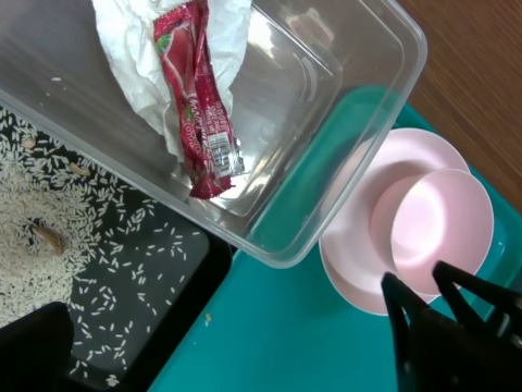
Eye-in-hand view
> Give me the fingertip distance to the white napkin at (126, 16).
22.5 cm from the fingertips.
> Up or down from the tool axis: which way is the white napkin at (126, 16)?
The gripper should go up.
